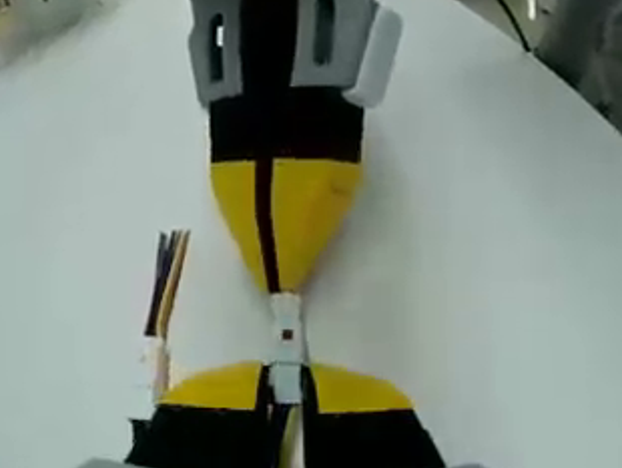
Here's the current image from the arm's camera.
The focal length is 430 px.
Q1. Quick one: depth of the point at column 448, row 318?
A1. about 15.3 centimetres

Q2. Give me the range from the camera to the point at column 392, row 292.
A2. about 16.4 centimetres

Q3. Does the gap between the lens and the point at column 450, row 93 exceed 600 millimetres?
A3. nope

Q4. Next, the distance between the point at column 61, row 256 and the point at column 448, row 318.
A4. about 18.6 centimetres

